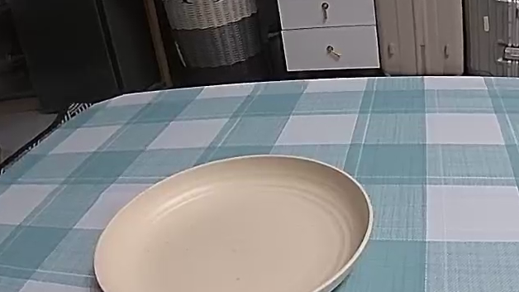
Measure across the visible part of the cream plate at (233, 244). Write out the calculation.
Real size ~ 21.2 cm
Opposite edges: (95, 278), (372, 213)
Size in the image = sqrt((372 - 95)**2 + (278 - 213)**2) = 285 px
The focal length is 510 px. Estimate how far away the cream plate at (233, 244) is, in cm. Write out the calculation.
Depth = focal length * real size / size in the image = 510 * 21.2 / 285 = 37.9 cm
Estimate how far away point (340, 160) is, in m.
0.511
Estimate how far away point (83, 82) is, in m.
2.259
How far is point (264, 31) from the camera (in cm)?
205.8
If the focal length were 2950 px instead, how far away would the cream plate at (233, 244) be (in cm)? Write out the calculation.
Depth = focal length * real size / size in the image = 2950 * 21.2 / 285 = 219.4 cm
